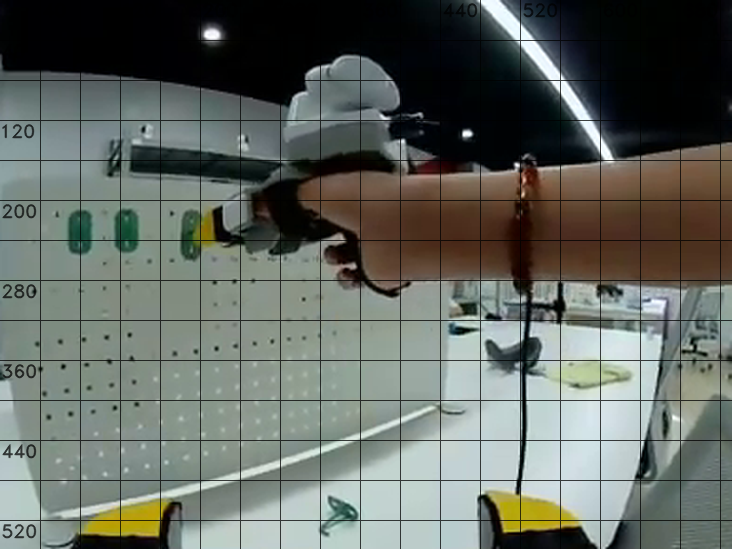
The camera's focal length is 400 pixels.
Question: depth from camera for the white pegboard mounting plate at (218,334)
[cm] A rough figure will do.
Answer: 43

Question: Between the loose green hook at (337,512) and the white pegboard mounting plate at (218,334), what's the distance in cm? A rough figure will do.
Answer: 25

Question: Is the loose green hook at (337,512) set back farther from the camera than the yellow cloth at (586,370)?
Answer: No

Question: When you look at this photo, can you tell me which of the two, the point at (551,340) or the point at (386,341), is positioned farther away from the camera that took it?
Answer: point at (551,340)

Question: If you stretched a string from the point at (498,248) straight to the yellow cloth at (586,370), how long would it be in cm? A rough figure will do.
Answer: 100

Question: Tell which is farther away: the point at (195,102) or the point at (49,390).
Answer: point at (195,102)

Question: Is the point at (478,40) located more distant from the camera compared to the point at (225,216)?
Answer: Yes

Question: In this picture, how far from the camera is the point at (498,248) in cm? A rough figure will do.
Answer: 18

